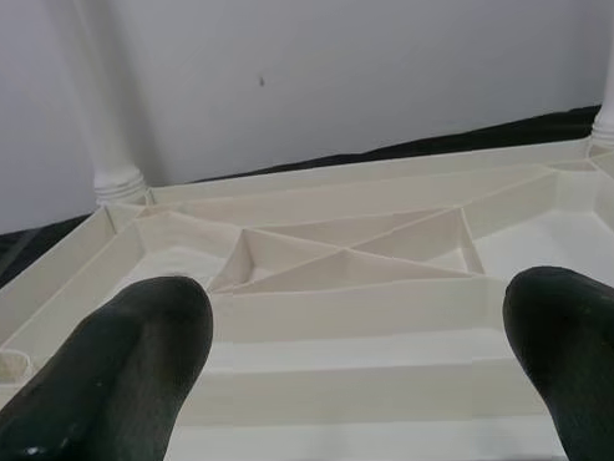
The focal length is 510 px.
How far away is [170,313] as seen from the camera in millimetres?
83

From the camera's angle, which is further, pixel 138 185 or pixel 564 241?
pixel 138 185

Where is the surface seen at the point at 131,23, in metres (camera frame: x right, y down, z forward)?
(-0.185, -0.218, 0.543)

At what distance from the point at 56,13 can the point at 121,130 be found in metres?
0.112

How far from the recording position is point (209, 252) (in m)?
0.422

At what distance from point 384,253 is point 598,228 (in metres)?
0.160

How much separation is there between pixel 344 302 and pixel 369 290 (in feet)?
0.053

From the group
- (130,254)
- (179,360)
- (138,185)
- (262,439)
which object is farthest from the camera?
(138,185)

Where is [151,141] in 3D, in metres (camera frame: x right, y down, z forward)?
(-0.178, -0.101, 0.587)

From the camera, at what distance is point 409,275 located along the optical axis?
312mm

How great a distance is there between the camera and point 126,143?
0.512m

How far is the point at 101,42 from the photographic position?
0.544 meters

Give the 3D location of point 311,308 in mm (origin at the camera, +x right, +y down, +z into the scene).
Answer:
(3, 47, 299)

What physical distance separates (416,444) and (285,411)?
0.063 m

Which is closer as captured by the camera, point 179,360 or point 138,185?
point 179,360

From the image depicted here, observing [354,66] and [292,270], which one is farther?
[354,66]

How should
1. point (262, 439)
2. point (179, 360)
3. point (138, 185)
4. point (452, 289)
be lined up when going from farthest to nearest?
point (138, 185), point (452, 289), point (262, 439), point (179, 360)

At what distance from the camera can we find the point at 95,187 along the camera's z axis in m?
0.505

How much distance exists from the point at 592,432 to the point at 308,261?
267 mm

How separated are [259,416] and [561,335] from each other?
0.176 metres

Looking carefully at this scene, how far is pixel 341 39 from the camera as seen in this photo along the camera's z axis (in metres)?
0.581

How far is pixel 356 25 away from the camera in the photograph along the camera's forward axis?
1.892ft

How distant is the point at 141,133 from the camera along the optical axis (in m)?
0.582
